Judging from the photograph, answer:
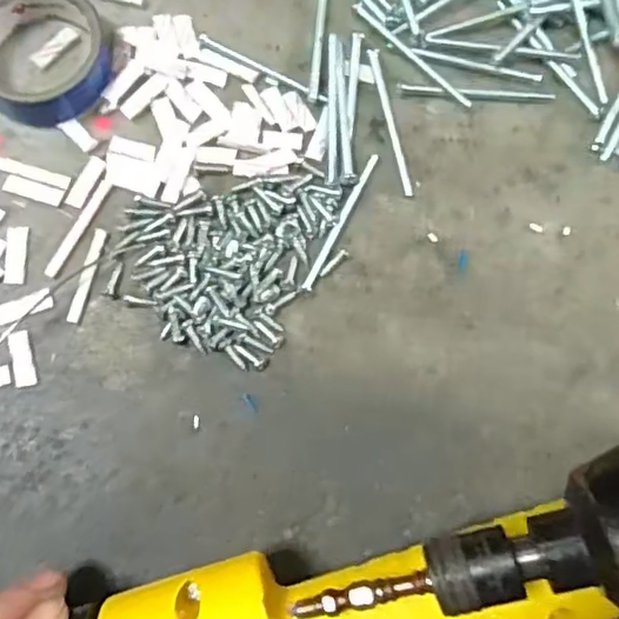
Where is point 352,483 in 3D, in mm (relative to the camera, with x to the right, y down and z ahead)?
(15, 62, 248)

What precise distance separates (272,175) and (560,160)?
0.115m

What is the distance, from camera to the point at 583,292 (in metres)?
0.269

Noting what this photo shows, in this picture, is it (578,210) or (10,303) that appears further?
(578,210)

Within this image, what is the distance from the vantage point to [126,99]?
25.6 centimetres

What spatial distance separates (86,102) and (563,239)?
0.193 meters

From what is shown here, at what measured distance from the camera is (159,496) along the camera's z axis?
0.236 meters

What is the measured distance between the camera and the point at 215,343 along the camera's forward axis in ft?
0.803

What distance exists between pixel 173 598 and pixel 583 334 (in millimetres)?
173

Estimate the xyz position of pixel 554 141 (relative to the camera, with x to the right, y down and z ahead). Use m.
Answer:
(0.097, -0.067, 0.277)

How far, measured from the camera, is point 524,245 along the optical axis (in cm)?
26.8

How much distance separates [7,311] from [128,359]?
0.049m

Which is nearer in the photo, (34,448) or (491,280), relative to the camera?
(34,448)

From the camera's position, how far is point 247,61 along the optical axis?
267mm

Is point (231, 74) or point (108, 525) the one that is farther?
point (231, 74)

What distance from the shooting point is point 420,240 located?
26.4cm

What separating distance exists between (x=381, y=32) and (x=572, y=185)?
9.7 centimetres

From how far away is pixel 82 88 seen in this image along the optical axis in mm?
248

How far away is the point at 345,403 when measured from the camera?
0.826 ft

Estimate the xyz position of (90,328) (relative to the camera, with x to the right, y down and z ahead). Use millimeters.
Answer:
(-81, 7, 243)

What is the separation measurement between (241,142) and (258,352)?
0.082 m
